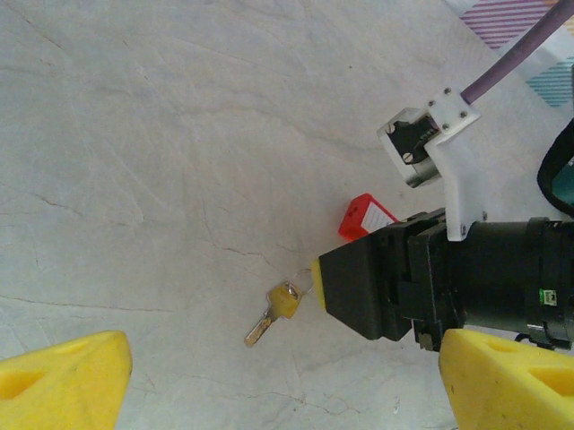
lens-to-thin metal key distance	25 centimetres
